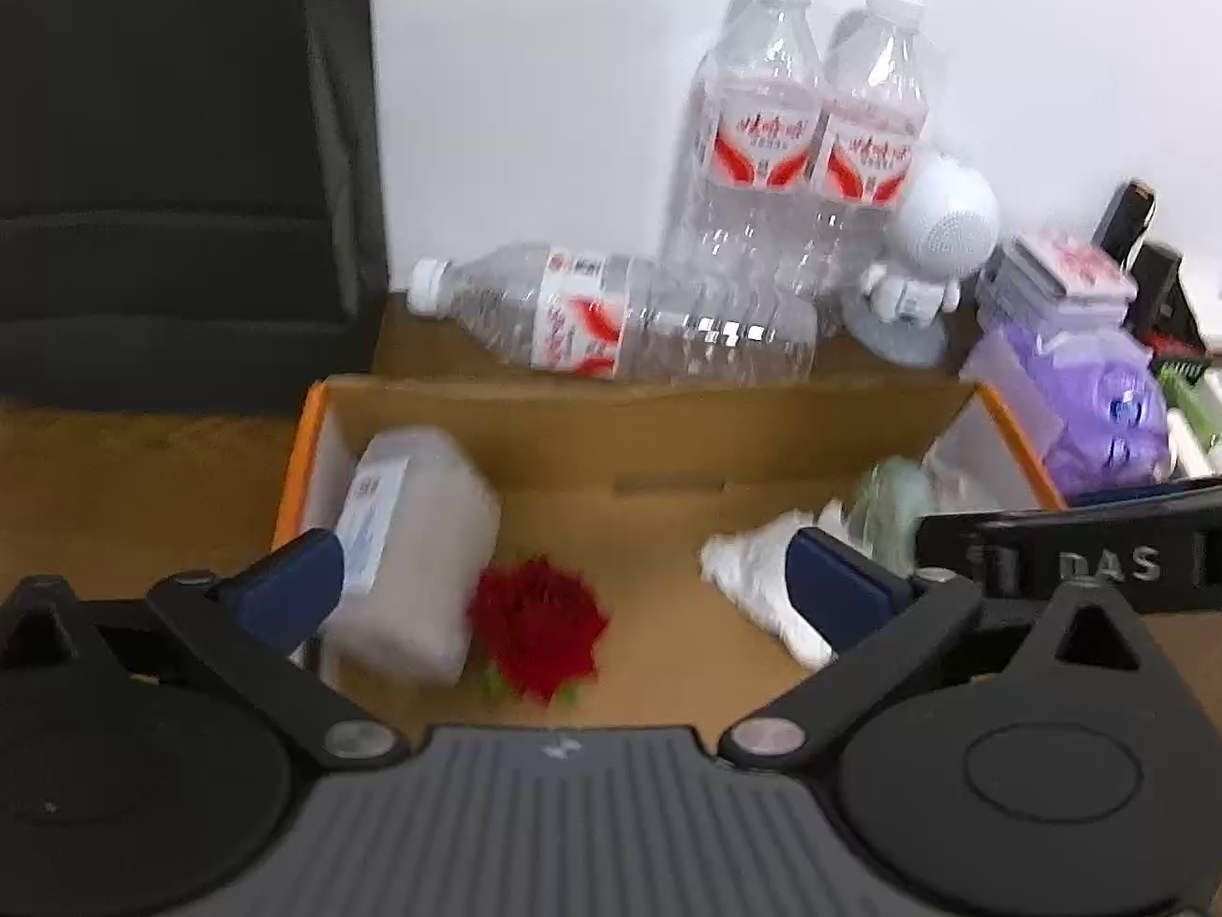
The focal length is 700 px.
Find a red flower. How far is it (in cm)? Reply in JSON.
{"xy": [537, 626], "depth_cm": 25.2}
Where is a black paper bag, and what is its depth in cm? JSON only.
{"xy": [130, 110], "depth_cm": 23.7}
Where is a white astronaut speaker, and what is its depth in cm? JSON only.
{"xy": [935, 242], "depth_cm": 37.5}
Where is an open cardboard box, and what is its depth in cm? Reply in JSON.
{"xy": [645, 429], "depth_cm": 30.8}
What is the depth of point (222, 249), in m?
0.28
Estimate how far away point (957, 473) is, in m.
0.32
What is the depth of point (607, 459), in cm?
31.8
